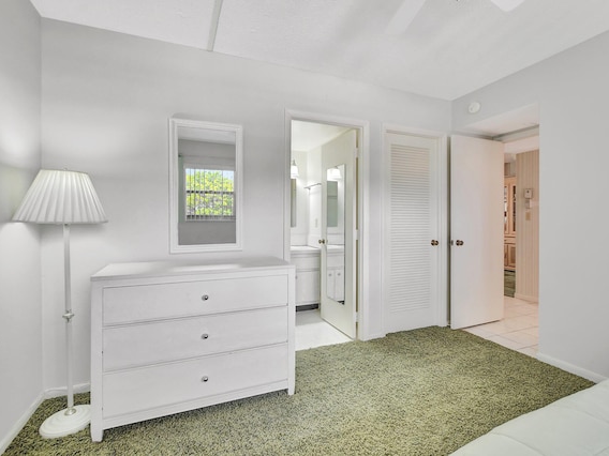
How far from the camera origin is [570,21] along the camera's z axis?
2.05 metres

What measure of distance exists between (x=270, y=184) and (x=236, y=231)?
0.48 meters

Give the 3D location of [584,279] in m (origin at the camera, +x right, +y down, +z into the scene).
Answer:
(2.11, 0.39, 2.30)

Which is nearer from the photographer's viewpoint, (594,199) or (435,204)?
(594,199)

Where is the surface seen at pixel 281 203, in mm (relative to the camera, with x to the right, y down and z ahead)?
(-190, -205, 2712)

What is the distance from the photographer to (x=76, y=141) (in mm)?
2232

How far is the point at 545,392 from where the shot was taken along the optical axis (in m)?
2.09

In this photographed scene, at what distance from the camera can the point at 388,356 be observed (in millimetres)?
2722

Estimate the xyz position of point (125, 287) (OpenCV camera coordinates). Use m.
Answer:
(-0.98, 0.33, 1.81)

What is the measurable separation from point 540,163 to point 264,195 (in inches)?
93.0

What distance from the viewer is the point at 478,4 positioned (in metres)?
1.89

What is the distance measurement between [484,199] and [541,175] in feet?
2.74

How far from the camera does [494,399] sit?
6.61ft

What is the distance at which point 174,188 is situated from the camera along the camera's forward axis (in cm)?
241

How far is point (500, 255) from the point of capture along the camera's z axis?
11.6 feet

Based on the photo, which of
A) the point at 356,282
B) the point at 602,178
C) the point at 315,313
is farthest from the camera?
the point at 315,313

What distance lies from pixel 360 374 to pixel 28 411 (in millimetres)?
2126

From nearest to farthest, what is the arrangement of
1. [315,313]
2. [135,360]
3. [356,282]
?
1. [135,360]
2. [356,282]
3. [315,313]

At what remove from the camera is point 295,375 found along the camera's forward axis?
2424mm

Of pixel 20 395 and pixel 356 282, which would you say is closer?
pixel 20 395

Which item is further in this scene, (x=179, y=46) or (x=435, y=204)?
(x=435, y=204)

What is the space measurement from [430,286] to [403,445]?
6.81 ft

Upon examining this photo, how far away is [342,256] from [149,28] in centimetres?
251
